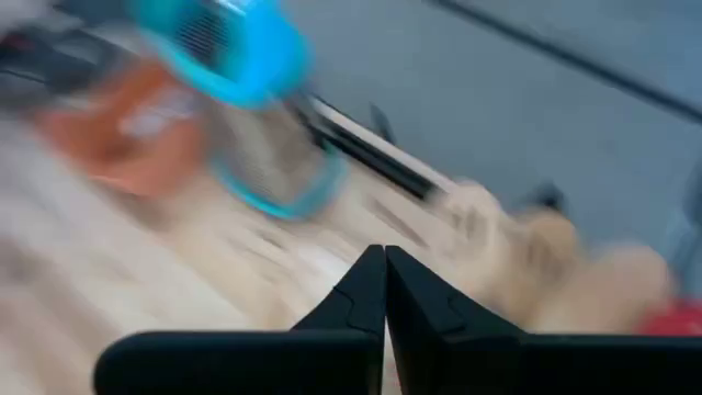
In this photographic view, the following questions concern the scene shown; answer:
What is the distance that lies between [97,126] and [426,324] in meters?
0.529

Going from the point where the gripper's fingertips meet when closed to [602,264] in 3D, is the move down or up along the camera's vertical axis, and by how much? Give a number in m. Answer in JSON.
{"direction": "down", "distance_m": 0.033}

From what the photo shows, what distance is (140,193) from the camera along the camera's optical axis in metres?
0.433

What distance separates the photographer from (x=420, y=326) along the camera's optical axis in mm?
66

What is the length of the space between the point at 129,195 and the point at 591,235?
149.0 centimetres

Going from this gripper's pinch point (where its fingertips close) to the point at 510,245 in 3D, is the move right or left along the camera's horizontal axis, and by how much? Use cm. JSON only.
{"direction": "right", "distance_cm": 12.2}

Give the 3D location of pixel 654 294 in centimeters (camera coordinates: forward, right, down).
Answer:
(25.4, 21.7, 6.8)

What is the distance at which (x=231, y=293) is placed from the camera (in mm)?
391

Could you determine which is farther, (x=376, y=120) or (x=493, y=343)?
(x=376, y=120)

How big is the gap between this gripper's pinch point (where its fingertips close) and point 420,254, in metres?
0.311

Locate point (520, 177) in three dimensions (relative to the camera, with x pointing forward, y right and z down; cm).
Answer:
(143.7, 68.1, -8.8)

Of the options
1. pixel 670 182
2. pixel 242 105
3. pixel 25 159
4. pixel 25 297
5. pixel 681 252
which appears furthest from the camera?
pixel 670 182

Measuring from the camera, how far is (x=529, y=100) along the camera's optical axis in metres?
1.584

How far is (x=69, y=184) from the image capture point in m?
0.444

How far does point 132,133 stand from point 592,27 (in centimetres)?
211.3

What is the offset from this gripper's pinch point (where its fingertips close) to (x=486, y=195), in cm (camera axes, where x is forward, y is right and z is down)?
(19.4, 10.4, -2.1)

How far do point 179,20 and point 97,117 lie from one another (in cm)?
26.1

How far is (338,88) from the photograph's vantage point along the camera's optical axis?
1607 mm

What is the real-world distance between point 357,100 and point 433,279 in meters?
1.570

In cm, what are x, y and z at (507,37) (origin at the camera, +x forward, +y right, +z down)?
(173.5, 76.0, -78.6)

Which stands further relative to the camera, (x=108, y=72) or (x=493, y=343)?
(x=108, y=72)

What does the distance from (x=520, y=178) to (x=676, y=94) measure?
88.3cm

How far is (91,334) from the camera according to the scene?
37.4 cm

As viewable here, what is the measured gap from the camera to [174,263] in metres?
0.404

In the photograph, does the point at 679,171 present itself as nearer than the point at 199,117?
No

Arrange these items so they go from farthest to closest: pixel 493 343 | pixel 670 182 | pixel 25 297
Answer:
pixel 670 182 > pixel 25 297 > pixel 493 343

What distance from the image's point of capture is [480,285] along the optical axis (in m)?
0.295
